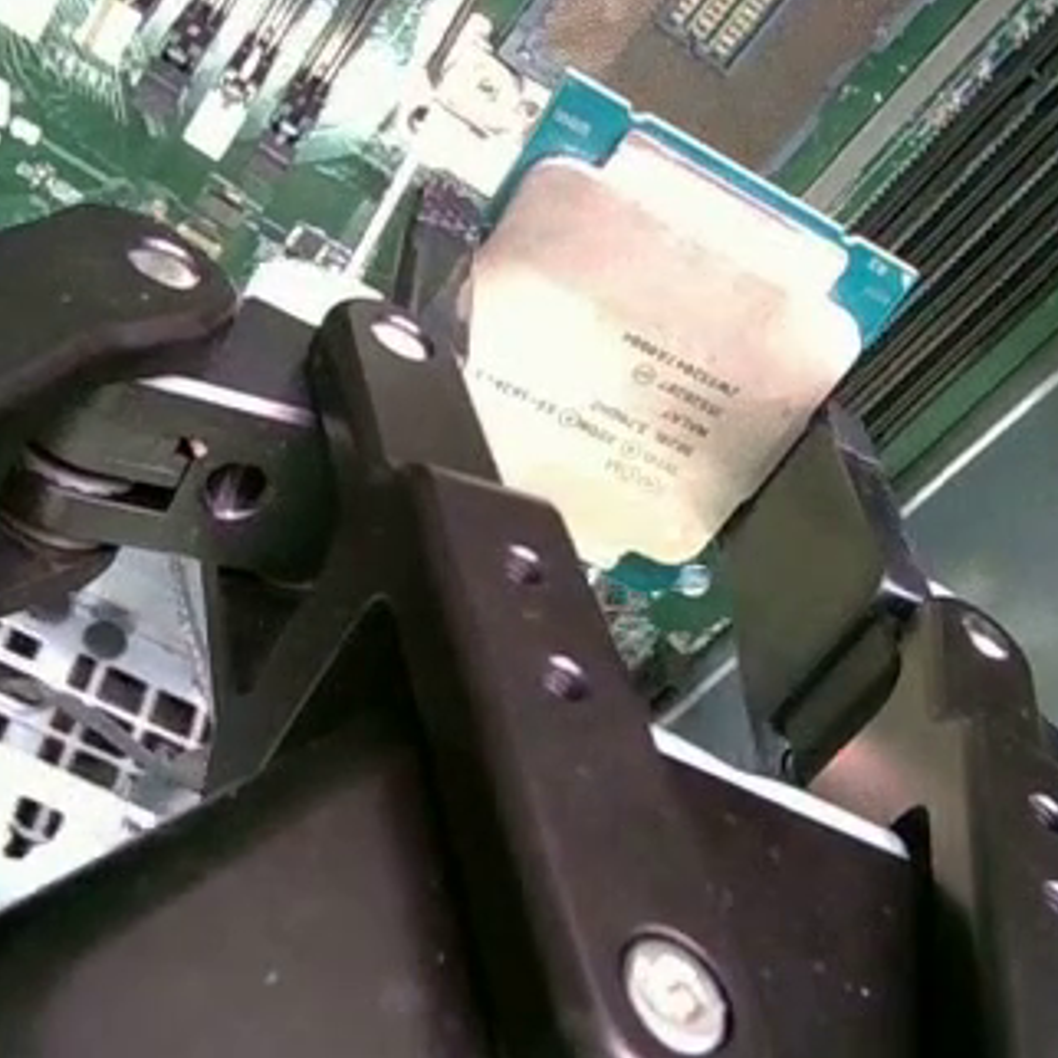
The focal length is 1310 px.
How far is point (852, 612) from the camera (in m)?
0.13
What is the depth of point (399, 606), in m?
0.09
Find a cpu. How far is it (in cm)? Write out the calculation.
Location: (655, 340)
Edges: (475, 251), (792, 438)
Span in the image = sqrt((792 - 475)^2 + (438 - 251)^2) = 368 px
True span: about 4.3 cm
Depth = focal length * true span / span in the image = 1310 * 4.3 / 368 = 15.3 cm
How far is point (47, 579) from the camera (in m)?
0.10
